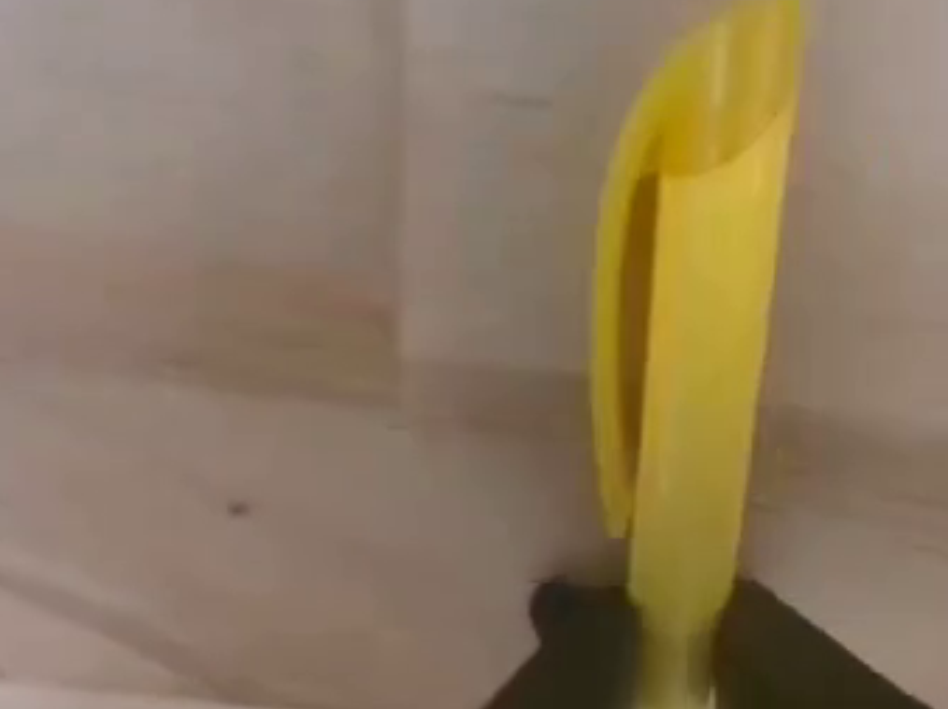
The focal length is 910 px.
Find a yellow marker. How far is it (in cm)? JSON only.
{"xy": [680, 320], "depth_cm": 8.7}
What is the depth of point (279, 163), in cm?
8.3
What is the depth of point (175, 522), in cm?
10.2
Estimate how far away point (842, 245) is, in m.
0.085
